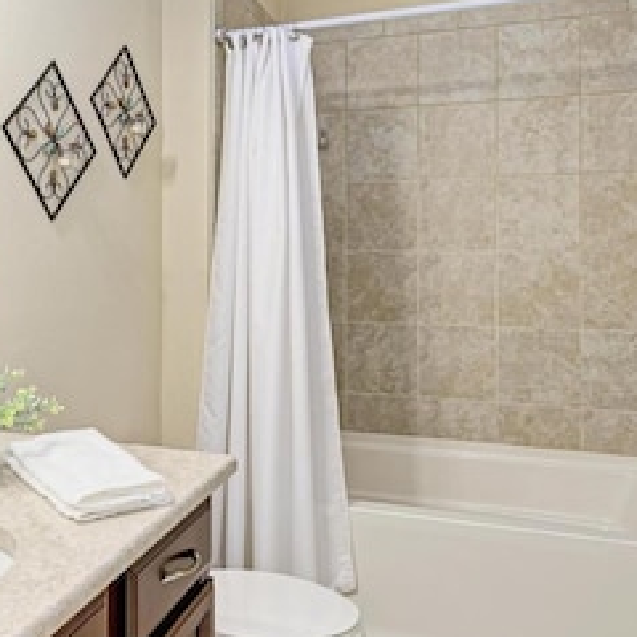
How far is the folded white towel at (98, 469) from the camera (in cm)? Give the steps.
Endpoints: (7, 447), (171, 497)
Real span ~ 27.9 cm
Span in pixels = sqrt((171 - 7)**2 + (497 - 447)**2) = 171 px
Focal length ~ 730 px
Distance = focal length * real span / span in pixels = 730 * 27.9 / 171 = 119.1 cm
